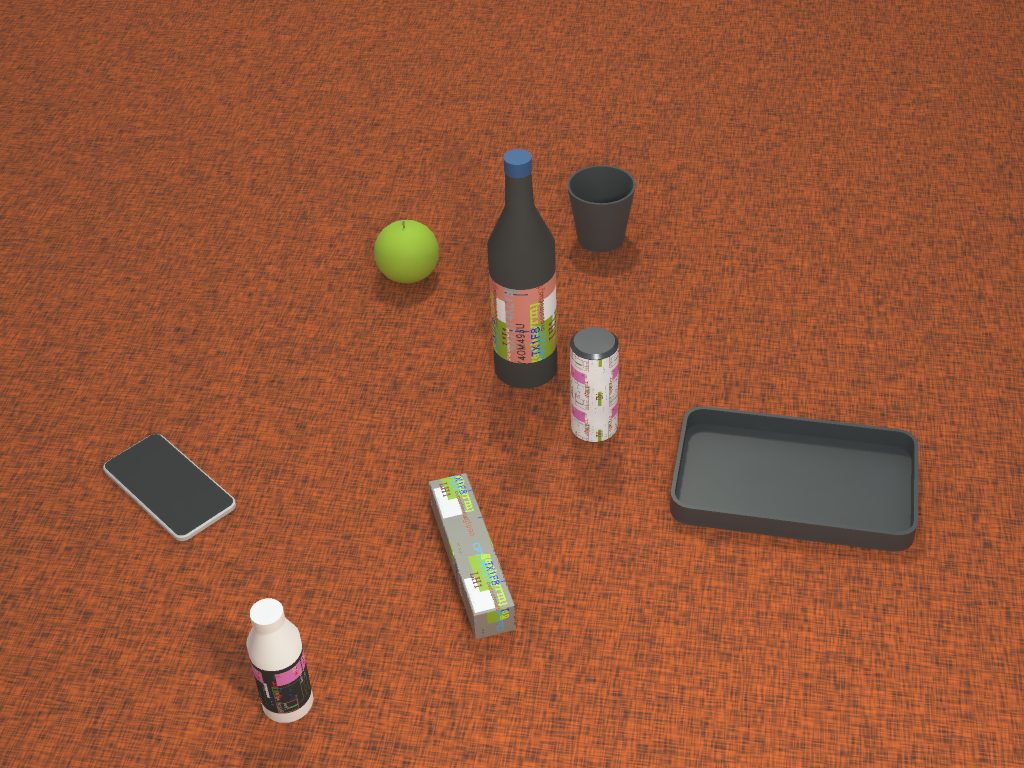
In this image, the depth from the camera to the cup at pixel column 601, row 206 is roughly 1.84 m.
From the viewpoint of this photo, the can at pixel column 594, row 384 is 1.58 m away.
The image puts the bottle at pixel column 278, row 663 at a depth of 1.32 m.
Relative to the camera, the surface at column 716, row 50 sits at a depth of 2.27 m.
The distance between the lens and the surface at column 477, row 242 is 1.93 m.
